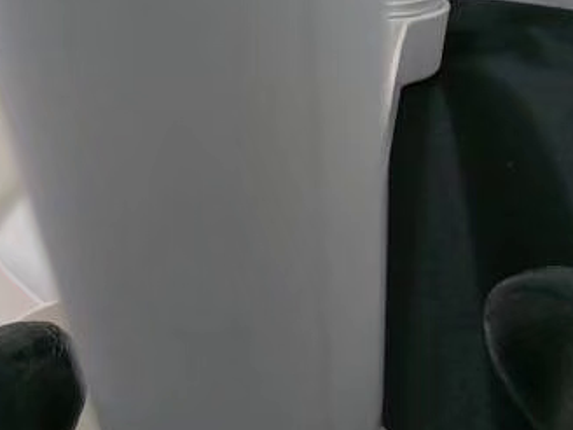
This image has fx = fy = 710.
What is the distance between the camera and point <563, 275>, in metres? 0.095
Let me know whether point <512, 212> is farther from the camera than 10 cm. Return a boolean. True
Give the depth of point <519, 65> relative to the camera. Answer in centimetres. 43.0
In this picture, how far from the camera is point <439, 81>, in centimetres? 41.3
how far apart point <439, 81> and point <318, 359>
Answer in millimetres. 370
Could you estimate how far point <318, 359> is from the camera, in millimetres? 63
